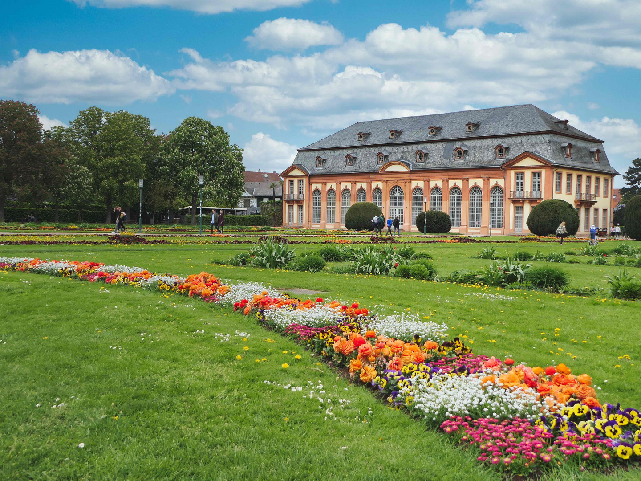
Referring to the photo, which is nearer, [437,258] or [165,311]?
[165,311]

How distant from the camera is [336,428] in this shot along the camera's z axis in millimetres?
3949

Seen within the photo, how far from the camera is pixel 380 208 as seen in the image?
60645 mm

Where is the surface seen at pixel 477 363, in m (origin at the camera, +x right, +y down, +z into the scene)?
(1.48, 1.15, 4.91)

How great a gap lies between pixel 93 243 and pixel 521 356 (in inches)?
799

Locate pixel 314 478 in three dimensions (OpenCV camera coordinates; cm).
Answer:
(-3, 149, 327)

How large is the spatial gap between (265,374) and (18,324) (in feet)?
12.4

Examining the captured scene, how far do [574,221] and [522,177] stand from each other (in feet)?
36.7

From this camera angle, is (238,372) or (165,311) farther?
(165,311)

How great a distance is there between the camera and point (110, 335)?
623 centimetres

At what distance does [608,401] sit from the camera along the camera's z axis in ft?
14.9

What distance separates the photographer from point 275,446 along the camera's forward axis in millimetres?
3647

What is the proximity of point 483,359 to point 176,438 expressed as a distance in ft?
9.66

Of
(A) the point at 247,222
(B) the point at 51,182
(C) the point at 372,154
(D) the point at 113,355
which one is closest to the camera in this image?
(D) the point at 113,355

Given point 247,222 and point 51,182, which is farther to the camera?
point 247,222

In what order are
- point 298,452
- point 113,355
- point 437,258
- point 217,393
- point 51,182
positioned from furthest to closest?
point 51,182, point 437,258, point 113,355, point 217,393, point 298,452

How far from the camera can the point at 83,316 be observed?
712cm

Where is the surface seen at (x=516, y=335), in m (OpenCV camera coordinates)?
(2.56, 1.24, 6.81)

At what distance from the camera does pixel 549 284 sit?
11.4 metres

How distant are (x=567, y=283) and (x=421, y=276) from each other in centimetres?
318

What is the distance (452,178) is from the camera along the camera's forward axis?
55.4 metres

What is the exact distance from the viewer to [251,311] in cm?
765

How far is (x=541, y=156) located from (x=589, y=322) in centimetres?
4518
